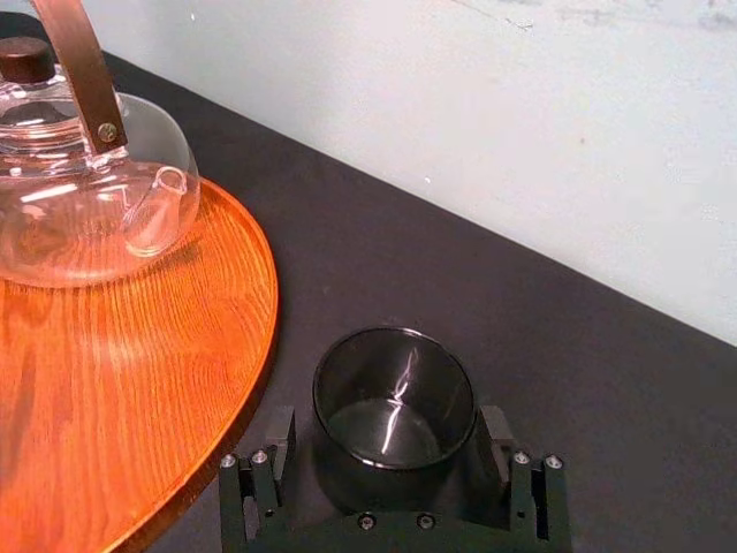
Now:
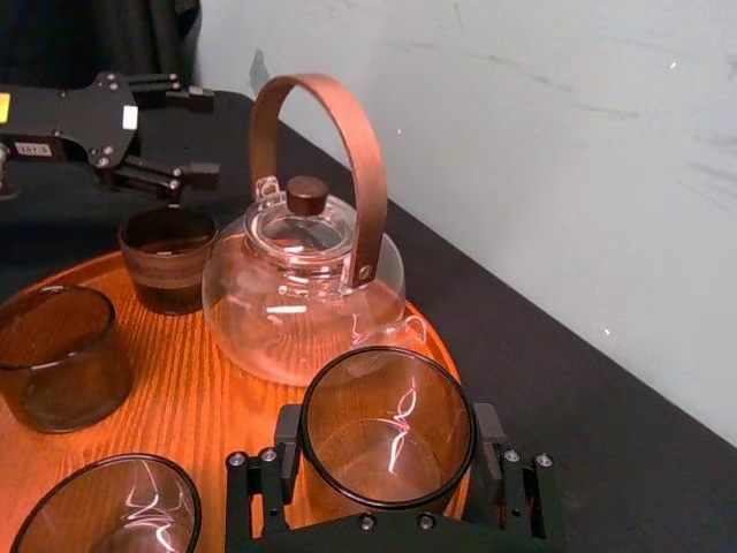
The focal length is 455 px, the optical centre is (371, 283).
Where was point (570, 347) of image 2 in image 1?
[396, 203]
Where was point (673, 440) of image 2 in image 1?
[491, 263]
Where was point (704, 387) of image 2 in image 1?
[513, 209]
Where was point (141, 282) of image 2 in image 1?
out of view
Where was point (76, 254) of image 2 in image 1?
out of view
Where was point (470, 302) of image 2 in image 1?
[293, 180]
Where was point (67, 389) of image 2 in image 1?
out of view
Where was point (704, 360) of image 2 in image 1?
[508, 181]
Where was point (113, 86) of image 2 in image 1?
out of view
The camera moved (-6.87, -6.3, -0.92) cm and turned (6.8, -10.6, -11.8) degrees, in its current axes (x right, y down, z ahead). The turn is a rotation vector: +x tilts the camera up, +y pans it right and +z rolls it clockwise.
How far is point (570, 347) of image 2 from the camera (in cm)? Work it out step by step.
Match in image 1: (396, 203)
Lens distortion: small
Without the rotation = (396, 203) rotated by (-6.8, 10.6, 11.8) degrees = (492, 272)
Disparity in x = 492 - 570 = -78 px
Pixels from centre = 492 - 371 = 121 px
Depth = (focal length * move right - pixels from centre * move ahead) / disparity = (455 * (-6.87) - 121 * (-0.92)) / (-78) = (-3125.85 - (-111.32)) / (-78) = -3014.53 / (-78) = 38.6 cm
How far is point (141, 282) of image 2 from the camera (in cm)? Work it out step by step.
Match in image 1: out of view, so can't triangulate
Depth ≈ 33.3 cm
